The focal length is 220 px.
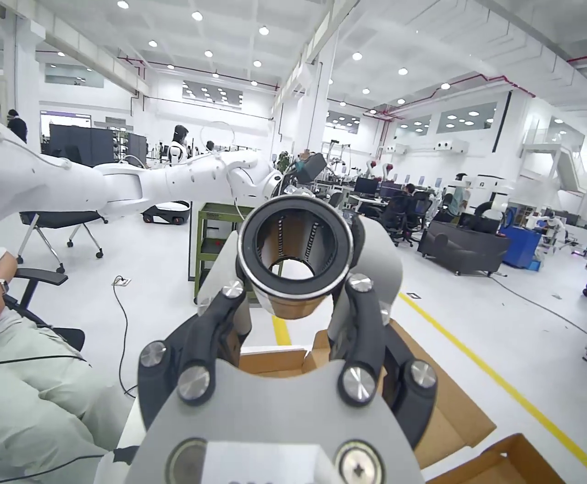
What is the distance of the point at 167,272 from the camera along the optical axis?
2057mm

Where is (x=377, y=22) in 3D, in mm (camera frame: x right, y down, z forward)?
(1484, -3352, 3231)

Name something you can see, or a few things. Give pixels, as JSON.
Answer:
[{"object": "linear ball bearing", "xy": [293, 304]}]

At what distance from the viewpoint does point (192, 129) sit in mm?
6102

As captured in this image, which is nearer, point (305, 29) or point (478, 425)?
point (478, 425)

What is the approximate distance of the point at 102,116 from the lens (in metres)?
5.788

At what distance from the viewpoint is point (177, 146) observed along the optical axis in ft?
10.329

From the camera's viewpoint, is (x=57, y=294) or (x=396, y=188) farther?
(x=396, y=188)

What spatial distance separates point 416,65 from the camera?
413.0cm

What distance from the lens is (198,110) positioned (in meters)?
6.057

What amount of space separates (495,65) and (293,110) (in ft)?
14.146

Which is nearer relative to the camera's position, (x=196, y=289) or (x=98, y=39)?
(x=196, y=289)

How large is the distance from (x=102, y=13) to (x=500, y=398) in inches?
300.99

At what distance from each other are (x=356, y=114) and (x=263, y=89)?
273.6 centimetres

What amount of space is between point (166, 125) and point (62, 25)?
2.814 metres

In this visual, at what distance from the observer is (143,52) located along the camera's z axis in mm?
5412

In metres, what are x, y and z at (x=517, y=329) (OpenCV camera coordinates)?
(2.203, 0.915, 1.861)

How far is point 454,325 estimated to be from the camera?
1.851 metres
